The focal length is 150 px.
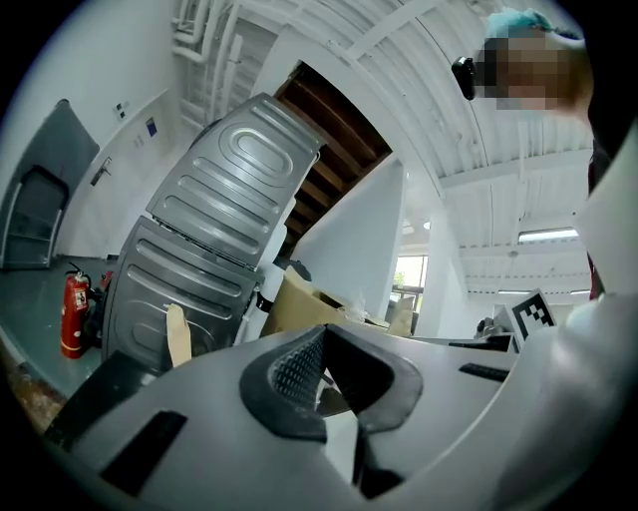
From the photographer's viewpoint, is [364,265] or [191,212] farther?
[364,265]

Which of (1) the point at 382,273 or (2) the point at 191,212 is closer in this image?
(2) the point at 191,212

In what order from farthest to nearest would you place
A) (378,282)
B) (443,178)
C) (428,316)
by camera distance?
(443,178), (428,316), (378,282)

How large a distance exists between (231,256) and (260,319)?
81.0cm

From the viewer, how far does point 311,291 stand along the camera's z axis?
0.96 m

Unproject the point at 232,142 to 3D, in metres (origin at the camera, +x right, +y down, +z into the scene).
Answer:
(-0.365, -0.460, 0.487)

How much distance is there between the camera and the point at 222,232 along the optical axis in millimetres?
484

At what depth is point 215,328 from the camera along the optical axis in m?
0.45

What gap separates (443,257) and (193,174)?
7.190 feet

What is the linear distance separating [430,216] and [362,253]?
135.9cm

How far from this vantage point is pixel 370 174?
160.2 cm

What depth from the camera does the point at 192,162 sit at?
0.41m

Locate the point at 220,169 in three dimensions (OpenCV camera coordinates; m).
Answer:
(-0.384, -0.322, 0.470)

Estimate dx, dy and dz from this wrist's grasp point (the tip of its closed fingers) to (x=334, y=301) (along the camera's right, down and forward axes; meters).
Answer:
(0.072, 0.238, 0.762)

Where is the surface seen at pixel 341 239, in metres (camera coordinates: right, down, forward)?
(0.223, -0.155, 1.628)

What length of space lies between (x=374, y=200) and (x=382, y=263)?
0.77 m

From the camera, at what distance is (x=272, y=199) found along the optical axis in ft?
1.97

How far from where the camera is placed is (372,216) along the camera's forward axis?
1410mm

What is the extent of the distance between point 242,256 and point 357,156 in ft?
5.35

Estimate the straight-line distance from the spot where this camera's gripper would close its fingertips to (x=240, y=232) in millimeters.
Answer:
532

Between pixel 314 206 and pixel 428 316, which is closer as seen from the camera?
pixel 428 316

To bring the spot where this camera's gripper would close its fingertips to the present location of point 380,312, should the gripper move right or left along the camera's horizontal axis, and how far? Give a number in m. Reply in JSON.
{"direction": "right", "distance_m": 0.393}

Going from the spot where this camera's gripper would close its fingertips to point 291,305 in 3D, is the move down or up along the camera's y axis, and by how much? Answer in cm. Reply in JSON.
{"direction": "down", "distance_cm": 17.4}

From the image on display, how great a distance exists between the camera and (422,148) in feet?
3.83

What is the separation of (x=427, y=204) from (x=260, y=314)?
7.544 feet

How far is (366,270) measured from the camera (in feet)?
3.85

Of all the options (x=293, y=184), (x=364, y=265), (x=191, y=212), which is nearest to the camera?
(x=191, y=212)
